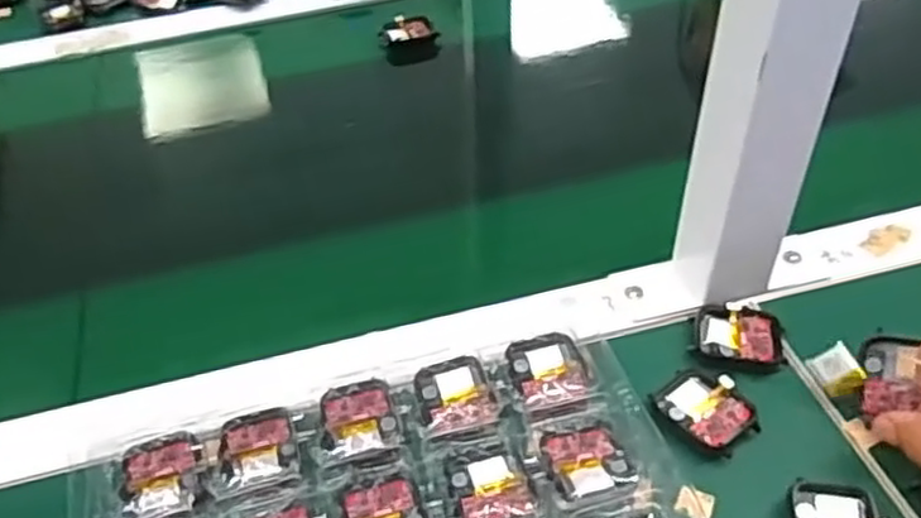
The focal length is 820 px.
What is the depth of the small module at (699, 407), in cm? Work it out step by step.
Opposite edges: (678, 375), (735, 445)
Physical span ~ 4.4 cm
Span in the image = sqrt((735 - 678)**2 + (445 - 375)**2) = 90 px
Distance from the camera = focal length * physical span / span in the image = 820 * 4.4 / 90 = 40.1 cm
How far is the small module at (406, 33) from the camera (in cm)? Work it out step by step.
Opposite edges: (380, 36), (438, 31)
Physical span ~ 5.0 cm
Span in the image = sqrt((438 - 380)**2 + (36 - 31)**2) = 58 px
Distance from the camera = focal length * physical span / span in the image = 820 * 5.0 / 58 = 70.7 cm
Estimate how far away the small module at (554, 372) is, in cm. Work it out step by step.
Opposite edges: (510, 381), (586, 362)
Physical span ~ 4.0 cm
Span in the image = sqrt((586 - 510)**2 + (381 - 362)**2) = 78 px
Distance from the camera = focal length * physical span / span in the image = 820 * 4.0 / 78 = 42.1 cm
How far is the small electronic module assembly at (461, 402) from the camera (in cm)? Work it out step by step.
Opposite edges: (416, 409), (494, 391)
Physical span ~ 4.1 cm
Span in the image = sqrt((494 - 416)**2 + (409 - 391)**2) = 80 px
Distance from the camera = focal length * physical span / span in the image = 820 * 4.1 / 80 = 42.0 cm
